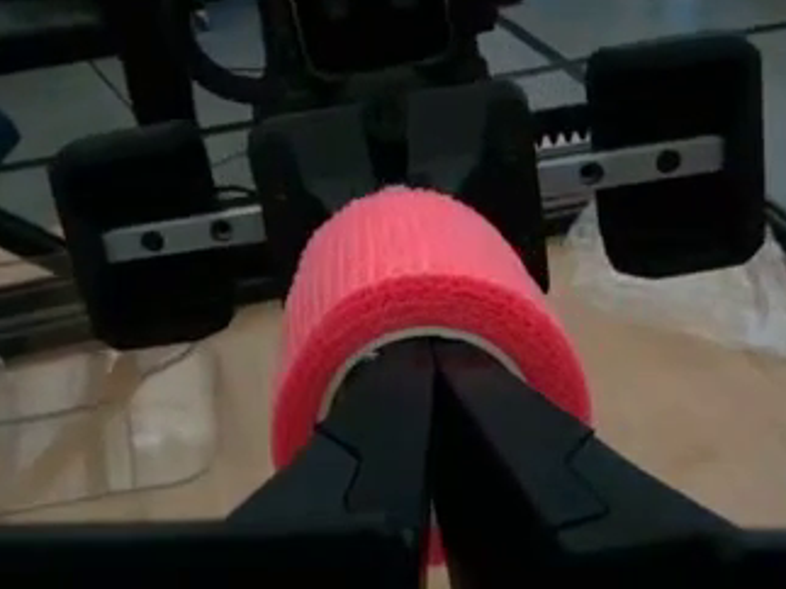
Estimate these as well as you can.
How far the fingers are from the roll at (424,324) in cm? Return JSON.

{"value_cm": 0.6}

